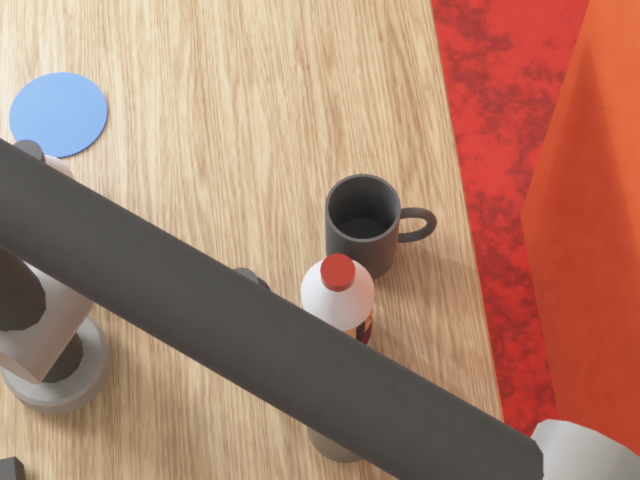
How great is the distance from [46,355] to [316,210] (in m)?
0.330

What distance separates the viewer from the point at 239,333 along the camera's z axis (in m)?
0.683

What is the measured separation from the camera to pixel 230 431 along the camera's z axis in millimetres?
1121

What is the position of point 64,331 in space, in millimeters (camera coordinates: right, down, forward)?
(-218, 78, 1022)

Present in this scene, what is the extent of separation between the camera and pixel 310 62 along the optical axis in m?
1.286

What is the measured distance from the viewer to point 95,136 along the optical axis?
1248mm

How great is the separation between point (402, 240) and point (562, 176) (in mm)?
624

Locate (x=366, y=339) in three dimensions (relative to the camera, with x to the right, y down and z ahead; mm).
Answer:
(43, 93, 1122)

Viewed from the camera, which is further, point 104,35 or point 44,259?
point 104,35

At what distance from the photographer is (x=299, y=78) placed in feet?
4.194

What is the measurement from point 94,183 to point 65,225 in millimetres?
537

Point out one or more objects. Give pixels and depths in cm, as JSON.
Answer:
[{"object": "coaster", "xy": [59, 113], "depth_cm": 126.0}]

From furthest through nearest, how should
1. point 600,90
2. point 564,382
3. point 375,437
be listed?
point 564,382, point 600,90, point 375,437

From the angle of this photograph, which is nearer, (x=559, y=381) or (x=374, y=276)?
(x=374, y=276)

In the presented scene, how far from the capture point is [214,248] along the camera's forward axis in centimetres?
119.8

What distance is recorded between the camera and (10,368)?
3.410ft

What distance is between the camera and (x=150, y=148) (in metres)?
1.246

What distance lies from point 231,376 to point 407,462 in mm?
113
